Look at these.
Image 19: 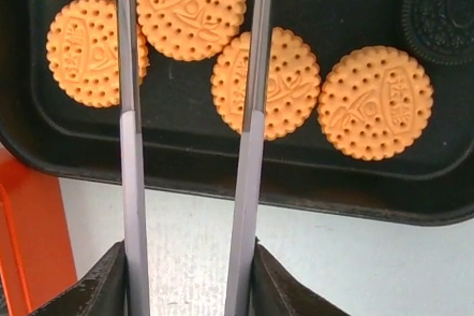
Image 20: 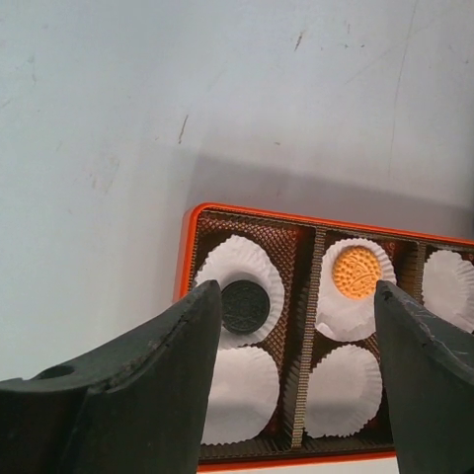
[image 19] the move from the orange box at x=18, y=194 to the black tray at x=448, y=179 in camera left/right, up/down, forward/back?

Right 19.4 centimetres, then up 0.7 centimetres, then forward 0.1 centimetres

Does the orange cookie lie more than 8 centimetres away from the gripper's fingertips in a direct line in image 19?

Yep

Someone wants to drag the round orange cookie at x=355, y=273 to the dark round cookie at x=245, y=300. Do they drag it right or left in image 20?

Left

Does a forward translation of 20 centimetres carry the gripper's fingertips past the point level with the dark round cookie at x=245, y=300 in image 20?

Yep

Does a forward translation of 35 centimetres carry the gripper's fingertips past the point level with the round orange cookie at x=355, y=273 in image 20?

Yep

